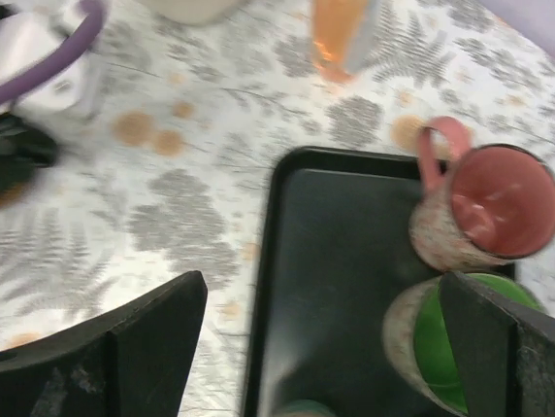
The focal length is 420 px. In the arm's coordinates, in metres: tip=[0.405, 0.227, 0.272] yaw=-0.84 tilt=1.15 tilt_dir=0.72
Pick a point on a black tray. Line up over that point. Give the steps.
Black tray: pixel (342, 262)
Spot straight below the gripper: (319, 322)
Error right in the picture ≈ 0.022 m
Error up in the picture ≈ 0.056 m
Picture right, in the arm's axes = (cos(yaw), sin(yaw)) = (cos(-0.84), sin(-0.84)) = (0.667, -0.745)
Picture up, in the arm's axes = (-sin(yaw), cos(yaw)) = (0.745, 0.667)
Move = error right * picture right + error up * picture up = 0.022 * (0.667, -0.745) + 0.056 * (0.745, 0.667) = (0.056, 0.021) m
Goal = tip + move = (0.405, 0.227) + (0.056, 0.021) = (0.461, 0.248) m
Distance to move = sqrt(0.056^2 + 0.021^2) = 0.060 m
Lined up before the move (within 0.02 m)? 0.060 >= 0.02, so no
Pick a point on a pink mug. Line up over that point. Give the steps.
Pink mug: pixel (487, 216)
Spot straight below the gripper: (319, 322)
Error right in the picture ≈ 0.163 m
Error up in the picture ≈ 0.097 m
Picture right, in the arm's axes = (cos(yaw), sin(yaw)) = (cos(-0.84), sin(-0.84)) = (0.667, -0.745)
Picture up, in the arm's axes = (-sin(yaw), cos(yaw)) = (0.745, 0.667)
Move = error right * picture right + error up * picture up = 0.163 * (0.667, -0.745) + 0.097 * (0.745, 0.667) = (0.181, -0.057) m
Goal = tip + move = (0.405, 0.227) + (0.181, -0.057) = (0.586, 0.170) m
Distance to move = sqrt(0.181^2 + (-0.057)^2) = 0.190 m
Lined up before the move (within 0.02 m)? 0.190 >= 0.02, so no
